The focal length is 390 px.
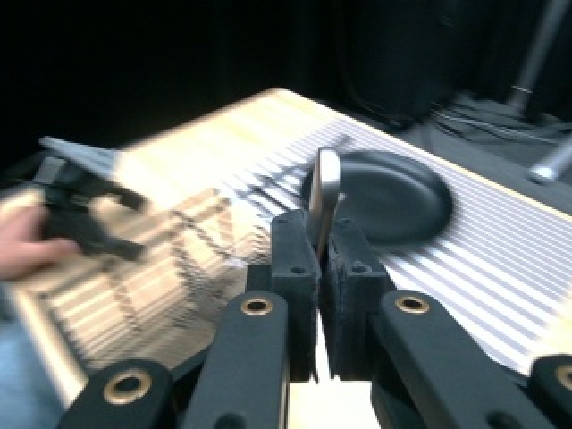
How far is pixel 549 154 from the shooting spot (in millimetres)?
1760

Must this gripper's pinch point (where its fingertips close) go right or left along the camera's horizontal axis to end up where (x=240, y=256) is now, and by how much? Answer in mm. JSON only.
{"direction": "left", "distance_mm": 62}

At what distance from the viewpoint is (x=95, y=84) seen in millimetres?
1378

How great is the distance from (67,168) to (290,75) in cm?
150.8

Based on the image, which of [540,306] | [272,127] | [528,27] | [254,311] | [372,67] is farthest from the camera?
[528,27]

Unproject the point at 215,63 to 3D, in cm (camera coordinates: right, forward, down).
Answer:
(-29.8, 162.5, -63.6)

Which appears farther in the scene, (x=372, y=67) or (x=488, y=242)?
(x=372, y=67)

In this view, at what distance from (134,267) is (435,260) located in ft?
1.183

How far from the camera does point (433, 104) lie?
1960 mm

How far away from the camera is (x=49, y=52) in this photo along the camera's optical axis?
1234mm

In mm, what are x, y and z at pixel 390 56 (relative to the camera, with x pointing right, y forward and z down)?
(441, 1645, -669)

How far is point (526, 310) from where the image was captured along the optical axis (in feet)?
1.375

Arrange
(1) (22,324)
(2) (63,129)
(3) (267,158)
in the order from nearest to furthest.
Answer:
(1) (22,324), (3) (267,158), (2) (63,129)

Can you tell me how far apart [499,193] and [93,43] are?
1.331 meters

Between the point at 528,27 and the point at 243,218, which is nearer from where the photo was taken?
the point at 243,218

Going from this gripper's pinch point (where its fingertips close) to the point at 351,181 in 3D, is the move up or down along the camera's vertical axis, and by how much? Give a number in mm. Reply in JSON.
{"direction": "up", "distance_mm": 55}

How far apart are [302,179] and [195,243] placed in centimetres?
18.9

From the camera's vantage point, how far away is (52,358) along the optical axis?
37.6 cm

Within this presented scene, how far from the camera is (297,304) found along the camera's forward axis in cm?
7.7

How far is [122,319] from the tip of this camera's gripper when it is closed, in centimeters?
36.0

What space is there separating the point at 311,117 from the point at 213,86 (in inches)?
42.55

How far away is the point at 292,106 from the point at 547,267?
50.9 cm

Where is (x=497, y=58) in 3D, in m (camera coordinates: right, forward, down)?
(1.110, 2.046, -0.821)

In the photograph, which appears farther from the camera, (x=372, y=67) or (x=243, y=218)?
(x=372, y=67)

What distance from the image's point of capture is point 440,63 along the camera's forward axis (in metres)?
1.788

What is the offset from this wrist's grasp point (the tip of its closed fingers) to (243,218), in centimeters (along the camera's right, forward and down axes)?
(-6.4, 41.4, -0.1)

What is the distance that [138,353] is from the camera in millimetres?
378
